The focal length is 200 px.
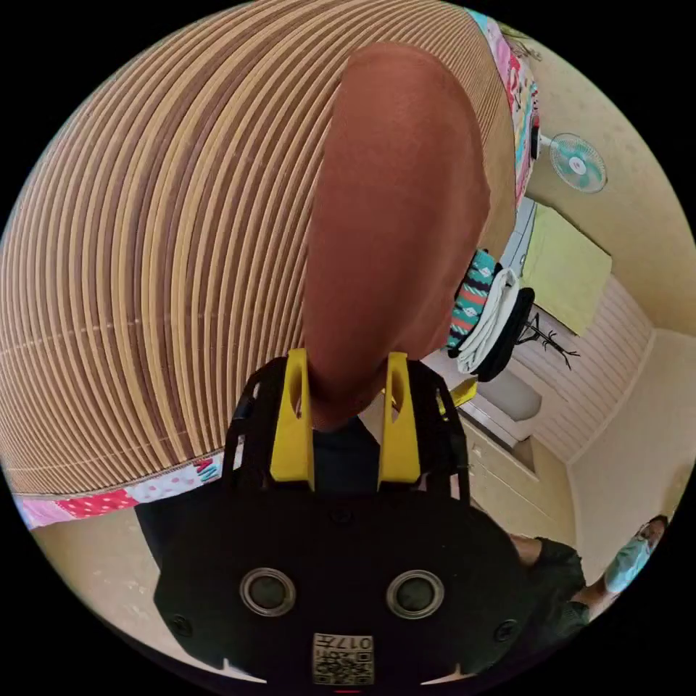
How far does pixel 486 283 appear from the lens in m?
0.557

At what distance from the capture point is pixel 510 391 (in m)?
2.121

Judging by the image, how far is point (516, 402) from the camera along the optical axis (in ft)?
6.846

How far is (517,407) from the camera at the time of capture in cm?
208.9

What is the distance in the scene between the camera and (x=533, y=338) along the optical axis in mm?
1828

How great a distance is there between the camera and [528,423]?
2013 millimetres

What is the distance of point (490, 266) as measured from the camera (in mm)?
531
